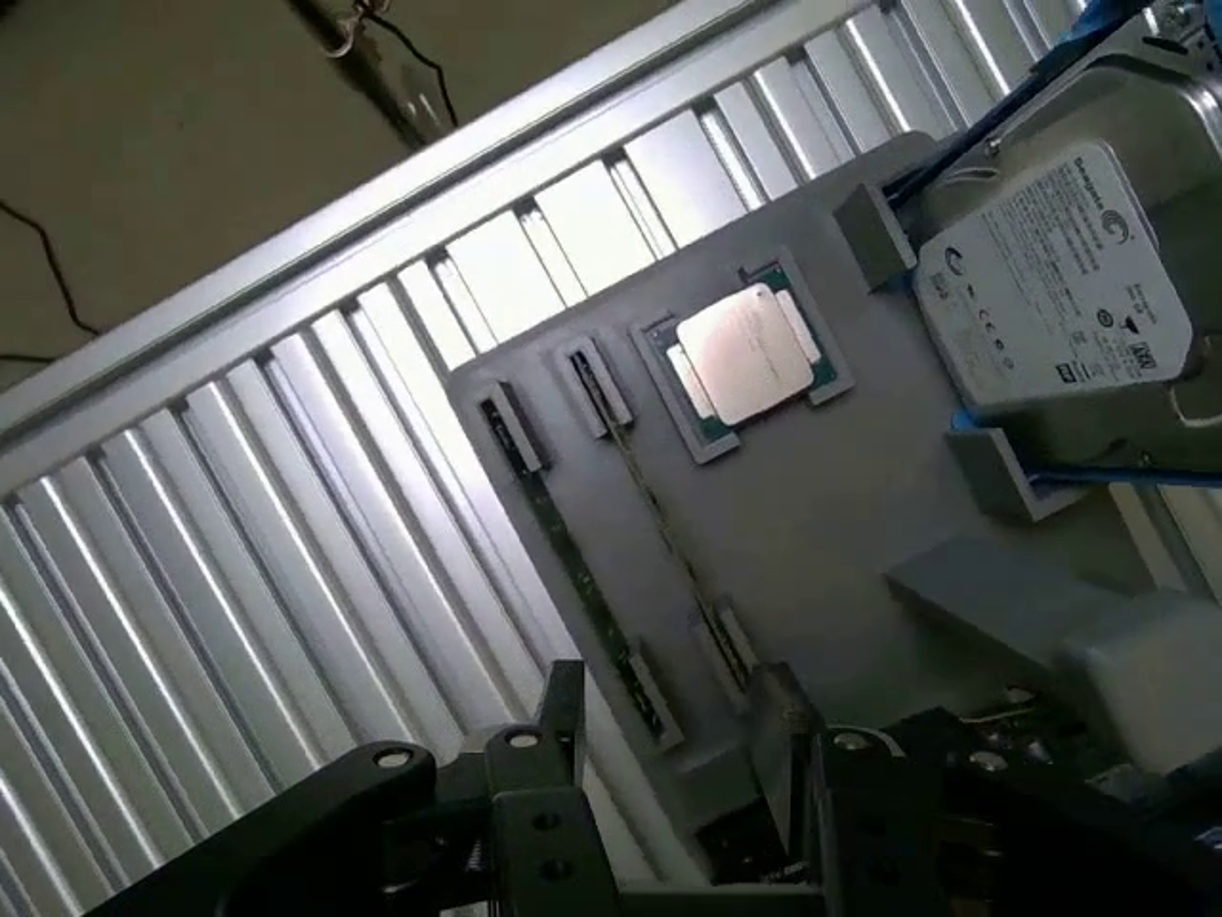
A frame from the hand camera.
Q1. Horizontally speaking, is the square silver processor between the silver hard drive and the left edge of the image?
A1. Yes

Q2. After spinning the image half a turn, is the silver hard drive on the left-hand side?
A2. Yes

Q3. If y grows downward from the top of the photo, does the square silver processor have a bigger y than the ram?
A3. No

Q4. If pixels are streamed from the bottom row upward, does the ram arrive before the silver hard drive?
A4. Yes

